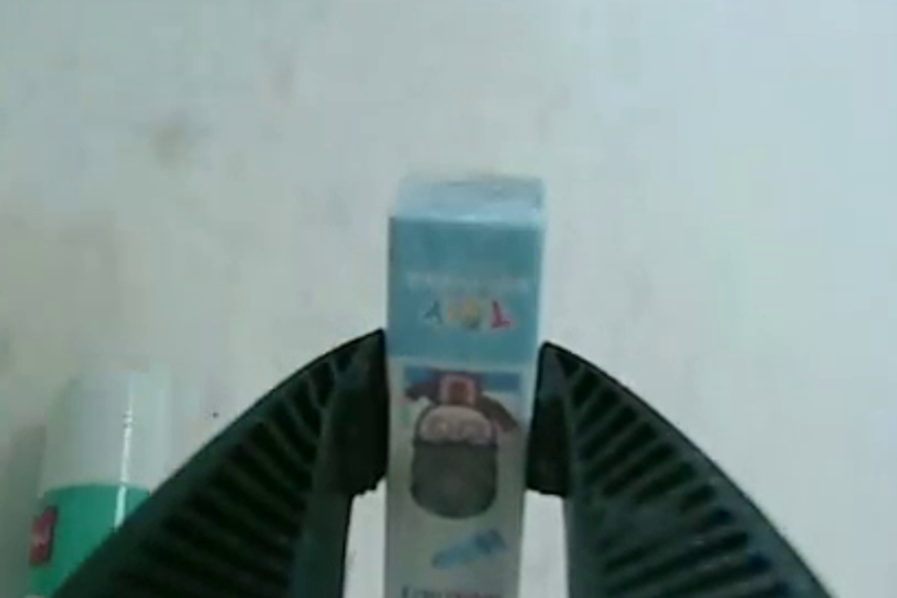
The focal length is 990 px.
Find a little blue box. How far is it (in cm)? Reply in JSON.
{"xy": [464, 273], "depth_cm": 12.3}
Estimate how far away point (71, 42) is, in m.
0.26
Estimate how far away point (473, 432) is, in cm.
12.7
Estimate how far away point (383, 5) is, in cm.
31.4
